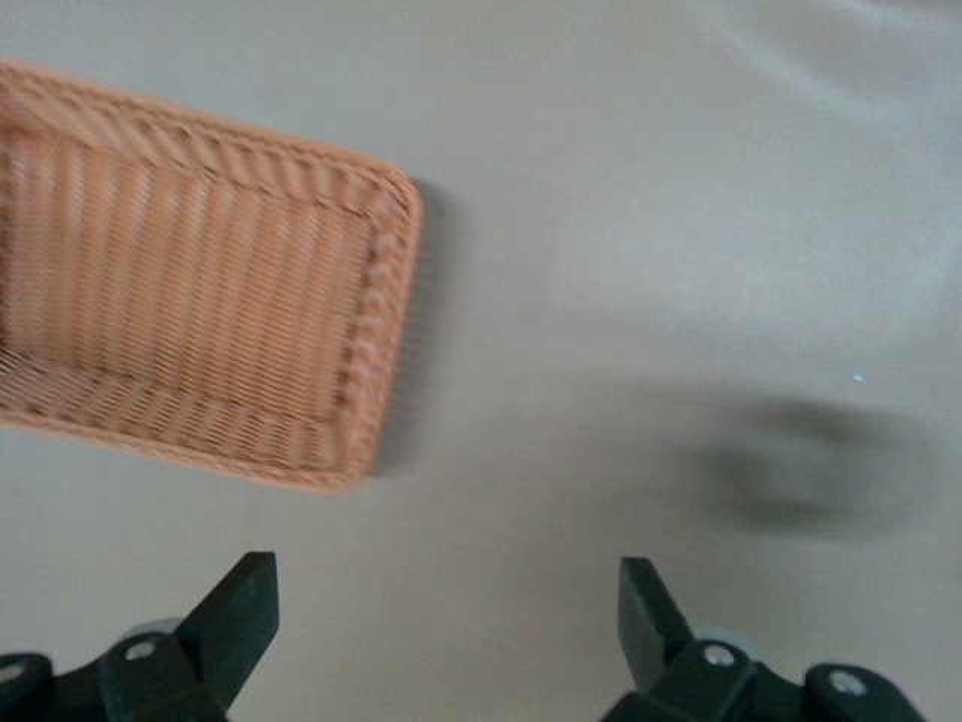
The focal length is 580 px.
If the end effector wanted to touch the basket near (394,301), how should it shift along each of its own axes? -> 5.4 cm to the left; 8.7 cm up; 25.6 cm forward
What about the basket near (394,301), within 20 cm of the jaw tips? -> no
